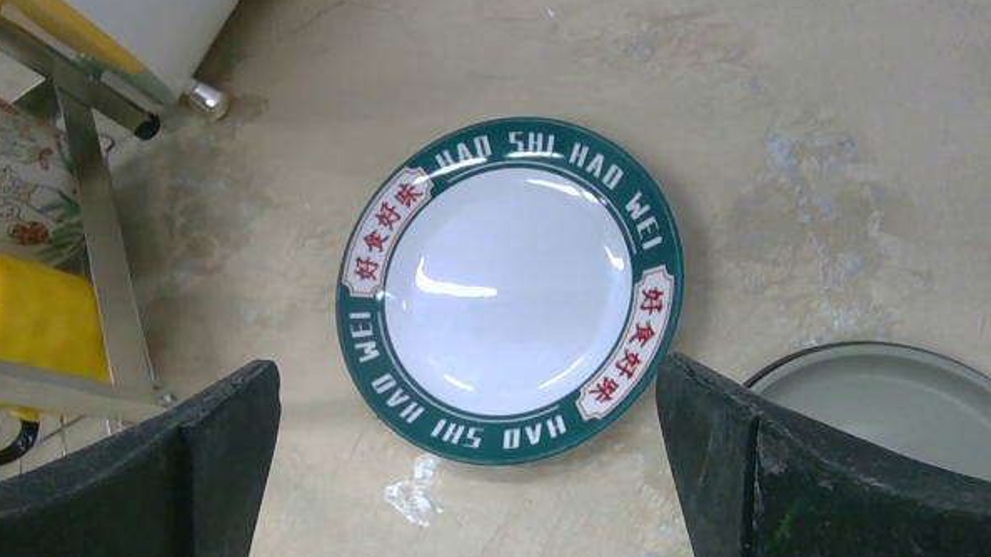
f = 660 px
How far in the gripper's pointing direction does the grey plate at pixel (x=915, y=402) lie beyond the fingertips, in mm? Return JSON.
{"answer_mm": 61}
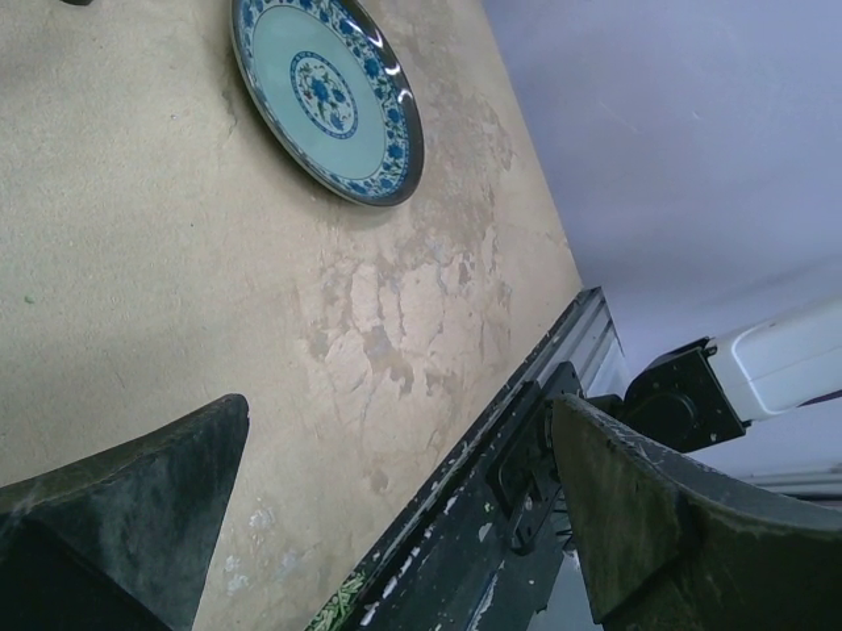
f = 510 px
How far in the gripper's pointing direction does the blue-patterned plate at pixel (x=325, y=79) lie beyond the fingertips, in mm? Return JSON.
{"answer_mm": 237}
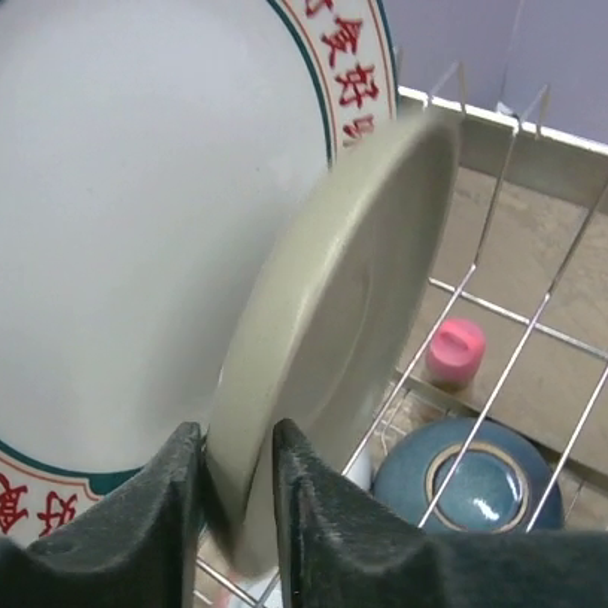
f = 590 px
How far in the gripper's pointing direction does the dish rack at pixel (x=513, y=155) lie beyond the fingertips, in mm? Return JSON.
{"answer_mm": 127}
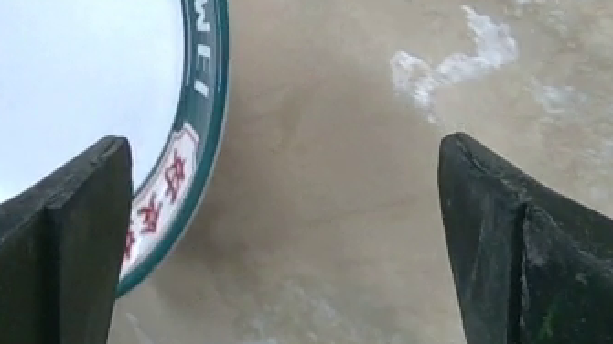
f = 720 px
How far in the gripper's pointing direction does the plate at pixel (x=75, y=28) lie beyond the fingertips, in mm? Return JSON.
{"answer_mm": 101}
